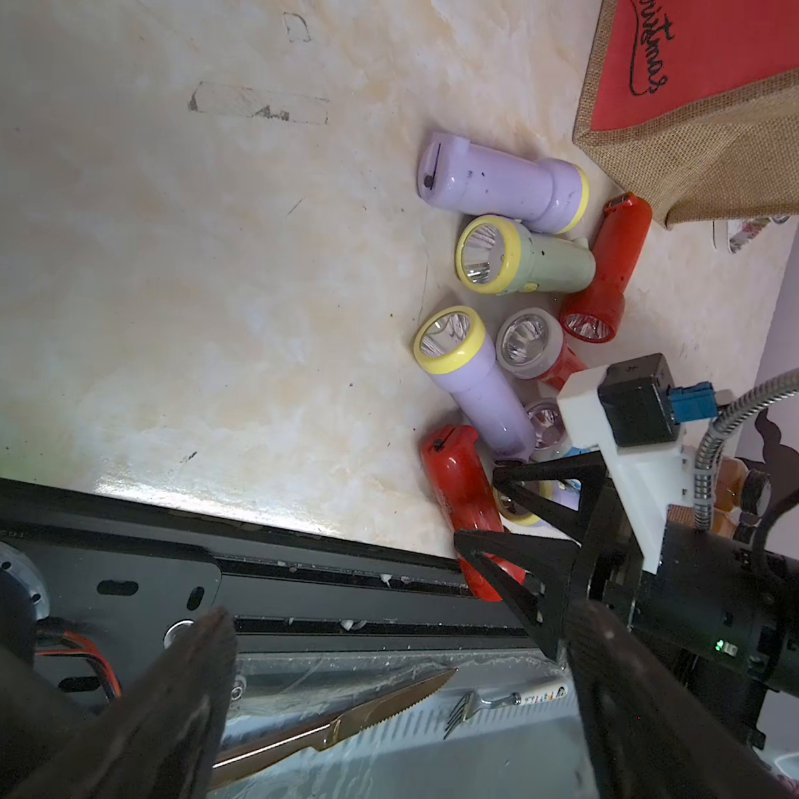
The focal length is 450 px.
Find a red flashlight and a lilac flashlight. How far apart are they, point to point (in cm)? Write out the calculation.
Red flashlight: at (593, 309), depth ≈ 34.8 cm
Lilac flashlight: at (473, 178), depth ≈ 25.4 cm
Offset in the image plane ≈ 12.3 cm
Depth offset = 34.8 − 25.4 = 9.4 cm
Straight-line distance = √(offset in the image plane² + depth offset²) = √(12.3² + 9.4²) = 15.5 cm
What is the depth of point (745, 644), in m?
0.201
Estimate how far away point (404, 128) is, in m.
0.264
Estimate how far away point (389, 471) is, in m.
0.292
